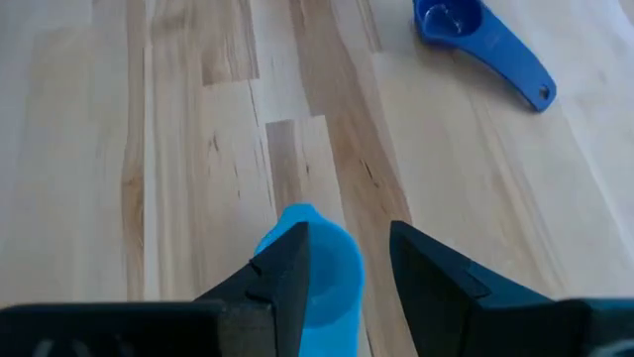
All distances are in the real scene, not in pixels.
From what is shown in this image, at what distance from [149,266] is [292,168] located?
112mm

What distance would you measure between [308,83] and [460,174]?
0.13 metres

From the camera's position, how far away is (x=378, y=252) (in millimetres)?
208

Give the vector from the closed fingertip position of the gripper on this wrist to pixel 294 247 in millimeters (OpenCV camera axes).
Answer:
(-17, -1, -27)

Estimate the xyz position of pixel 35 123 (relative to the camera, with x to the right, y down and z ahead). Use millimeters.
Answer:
(-212, -42, 236)

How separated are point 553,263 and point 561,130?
10.0cm

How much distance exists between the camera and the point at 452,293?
0.214 feet

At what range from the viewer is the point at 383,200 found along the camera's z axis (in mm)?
219

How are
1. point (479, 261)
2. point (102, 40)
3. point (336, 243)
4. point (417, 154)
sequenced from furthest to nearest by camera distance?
point (102, 40), point (417, 154), point (479, 261), point (336, 243)

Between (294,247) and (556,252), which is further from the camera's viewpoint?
(556,252)

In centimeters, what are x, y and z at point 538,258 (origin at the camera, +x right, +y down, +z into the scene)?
(14.2, 5.1, 20.8)

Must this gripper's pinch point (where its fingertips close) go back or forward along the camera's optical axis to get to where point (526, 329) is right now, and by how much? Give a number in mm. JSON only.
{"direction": "back", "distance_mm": 63}

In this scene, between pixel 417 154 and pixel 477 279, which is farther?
pixel 417 154

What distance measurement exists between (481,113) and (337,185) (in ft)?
0.41

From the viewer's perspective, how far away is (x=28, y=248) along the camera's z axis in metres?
0.21

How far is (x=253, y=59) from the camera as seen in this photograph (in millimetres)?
255

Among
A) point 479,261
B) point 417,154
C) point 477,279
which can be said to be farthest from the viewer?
point 417,154

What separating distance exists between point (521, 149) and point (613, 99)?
90 millimetres

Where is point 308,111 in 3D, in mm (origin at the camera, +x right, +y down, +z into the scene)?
(-9, -51, 240)

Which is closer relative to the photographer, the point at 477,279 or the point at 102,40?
the point at 477,279

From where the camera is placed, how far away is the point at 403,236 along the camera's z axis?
0.300 ft

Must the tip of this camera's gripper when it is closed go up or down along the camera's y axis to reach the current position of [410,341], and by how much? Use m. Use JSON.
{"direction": "down", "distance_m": 0.079}

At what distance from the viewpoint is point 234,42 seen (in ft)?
0.85

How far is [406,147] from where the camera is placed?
0.760 feet

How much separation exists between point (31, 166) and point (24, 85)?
0.232 feet

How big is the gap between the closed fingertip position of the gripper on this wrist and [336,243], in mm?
75

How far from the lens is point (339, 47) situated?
0.26 metres
